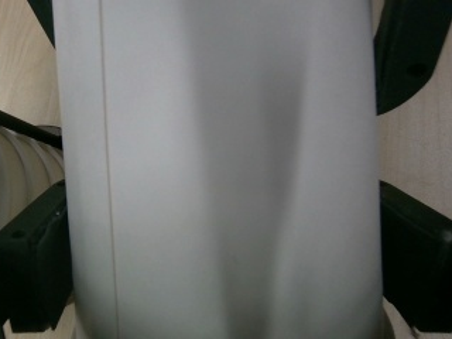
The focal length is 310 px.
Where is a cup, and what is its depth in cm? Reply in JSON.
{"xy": [221, 170], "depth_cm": 5.0}
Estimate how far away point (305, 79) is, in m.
0.05
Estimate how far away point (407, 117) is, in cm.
15.5
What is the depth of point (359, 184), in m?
0.06
